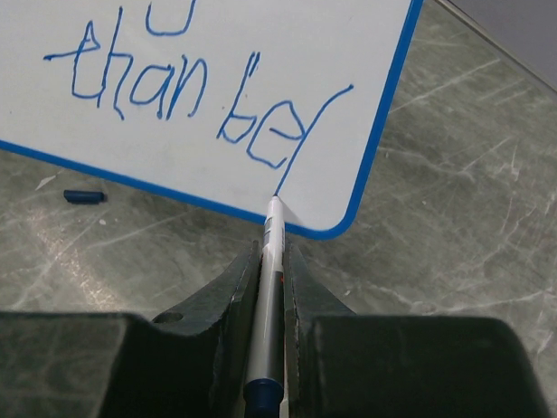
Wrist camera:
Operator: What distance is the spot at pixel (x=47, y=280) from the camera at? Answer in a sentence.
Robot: The depth is 39 centimeters.
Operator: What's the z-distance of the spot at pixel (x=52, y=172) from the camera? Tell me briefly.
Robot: 42 centimeters, roughly.
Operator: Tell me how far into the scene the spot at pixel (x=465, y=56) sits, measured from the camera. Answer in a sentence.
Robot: It's 52 centimeters away.
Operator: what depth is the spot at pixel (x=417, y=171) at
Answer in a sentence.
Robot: The depth is 46 centimeters.
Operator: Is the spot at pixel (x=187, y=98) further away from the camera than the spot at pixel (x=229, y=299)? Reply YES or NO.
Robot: YES
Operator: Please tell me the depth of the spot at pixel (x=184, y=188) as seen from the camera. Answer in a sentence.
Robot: The depth is 22 centimeters.
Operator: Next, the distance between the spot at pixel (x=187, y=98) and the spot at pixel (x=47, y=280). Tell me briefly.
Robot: Around 30 centimeters.
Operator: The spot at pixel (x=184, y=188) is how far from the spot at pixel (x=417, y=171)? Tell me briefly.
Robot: About 34 centimeters apart.
